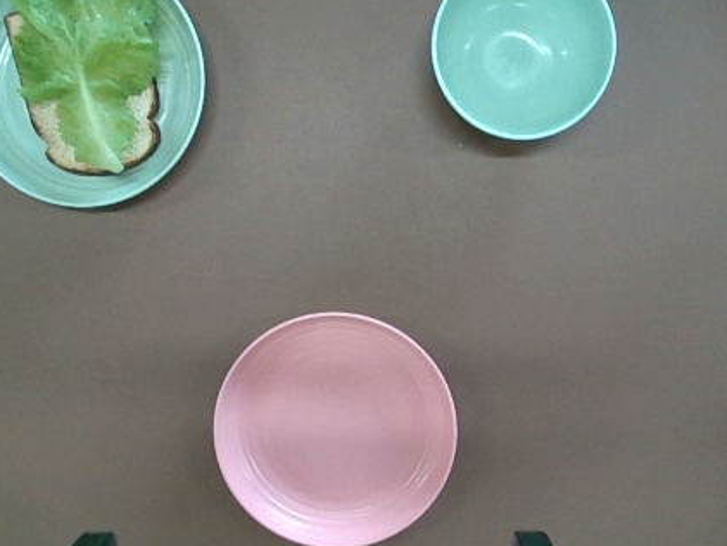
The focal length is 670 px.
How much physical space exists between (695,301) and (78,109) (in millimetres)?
517

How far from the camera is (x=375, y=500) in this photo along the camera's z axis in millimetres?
556

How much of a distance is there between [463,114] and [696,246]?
8.76 inches

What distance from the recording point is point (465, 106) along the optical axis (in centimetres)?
52.7

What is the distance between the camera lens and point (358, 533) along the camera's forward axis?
545 mm

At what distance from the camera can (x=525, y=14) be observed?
0.530m

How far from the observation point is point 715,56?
538 millimetres

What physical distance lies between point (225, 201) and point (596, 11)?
324mm

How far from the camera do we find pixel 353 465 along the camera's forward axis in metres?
0.558

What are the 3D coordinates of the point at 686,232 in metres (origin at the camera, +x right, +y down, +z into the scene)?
(0.264, -0.033, 0.547)

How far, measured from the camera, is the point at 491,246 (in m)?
0.551

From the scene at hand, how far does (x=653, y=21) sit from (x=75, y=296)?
521 millimetres

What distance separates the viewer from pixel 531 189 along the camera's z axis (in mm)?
547

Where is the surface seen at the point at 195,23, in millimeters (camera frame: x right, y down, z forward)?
(-135, -200, 542)

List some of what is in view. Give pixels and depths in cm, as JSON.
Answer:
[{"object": "pink plate", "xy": [335, 429], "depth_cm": 55.6}]
